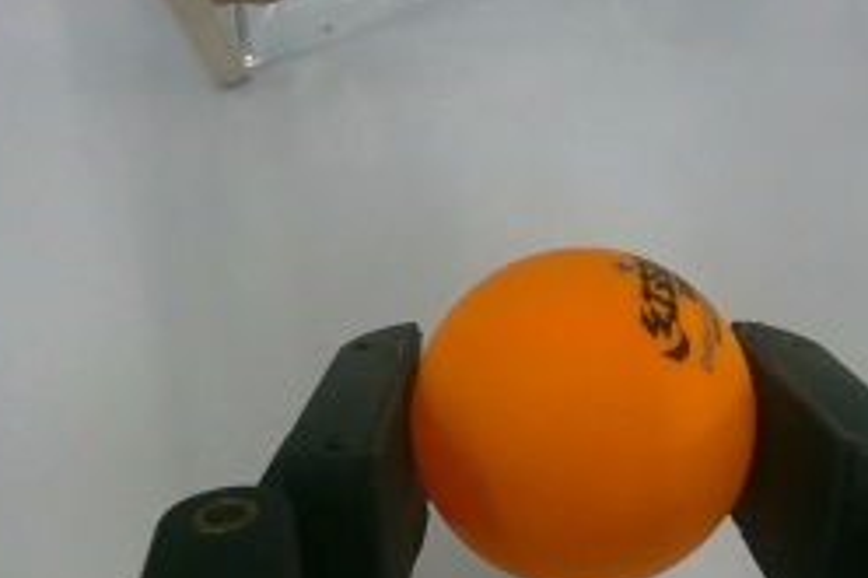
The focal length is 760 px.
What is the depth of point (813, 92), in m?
0.20
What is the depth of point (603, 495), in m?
0.09
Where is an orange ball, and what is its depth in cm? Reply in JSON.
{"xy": [579, 390], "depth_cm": 8.4}
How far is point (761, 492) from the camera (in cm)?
9.4
